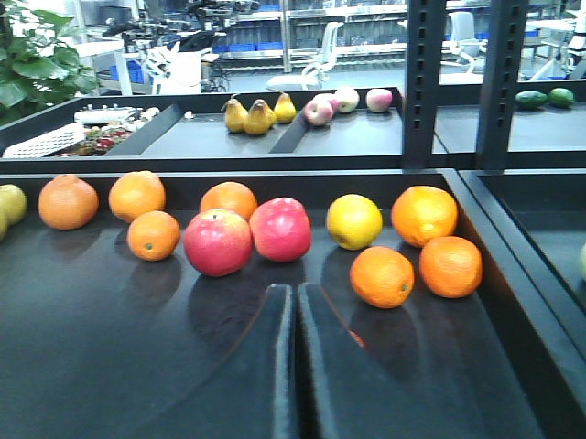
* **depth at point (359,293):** 21.3 inches
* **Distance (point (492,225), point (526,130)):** 28.1 inches
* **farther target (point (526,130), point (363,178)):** point (526,130)
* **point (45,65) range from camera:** 83.9 inches
